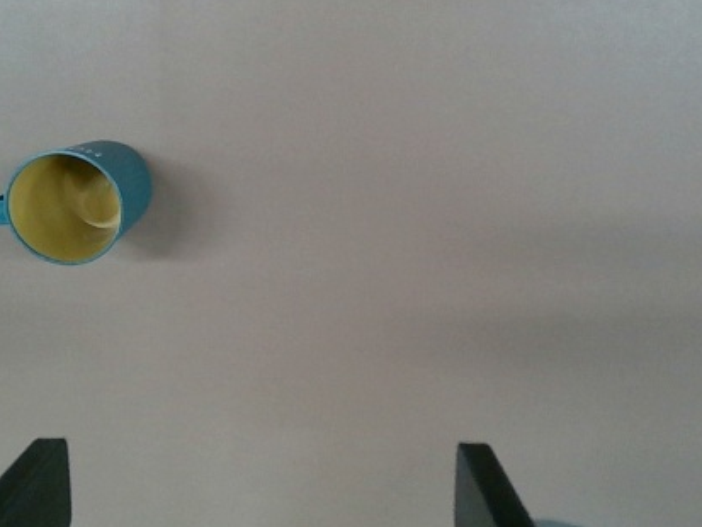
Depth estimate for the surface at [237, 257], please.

Around 557 millimetres.

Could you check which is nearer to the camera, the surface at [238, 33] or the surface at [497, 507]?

The surface at [497, 507] is closer.

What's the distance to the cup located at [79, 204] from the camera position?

Around 534 millimetres.

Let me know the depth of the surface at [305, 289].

568 millimetres, roughly.

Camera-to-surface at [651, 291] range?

583 millimetres.

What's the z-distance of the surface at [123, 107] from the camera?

518 millimetres, roughly.

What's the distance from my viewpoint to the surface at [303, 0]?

It's roughly 502 millimetres from the lens.

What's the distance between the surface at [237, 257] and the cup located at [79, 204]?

Best guess: 139 millimetres.

